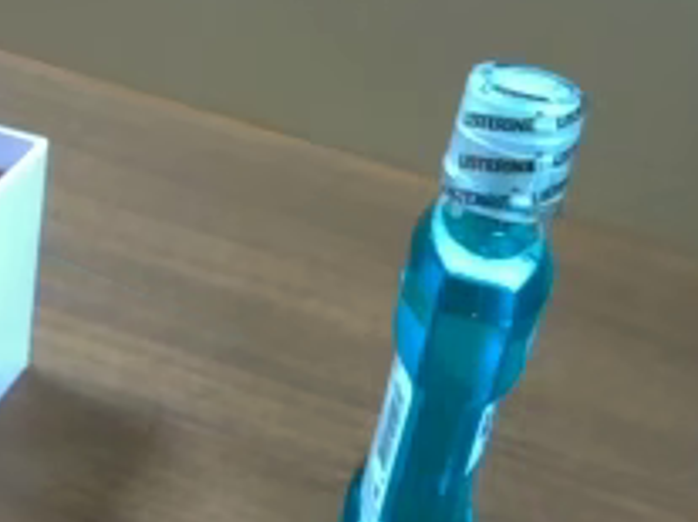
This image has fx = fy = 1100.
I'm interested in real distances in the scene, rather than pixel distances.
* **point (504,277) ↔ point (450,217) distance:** 2.1 centimetres
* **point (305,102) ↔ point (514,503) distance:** 31.2 centimetres
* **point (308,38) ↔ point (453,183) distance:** 37.0 centimetres
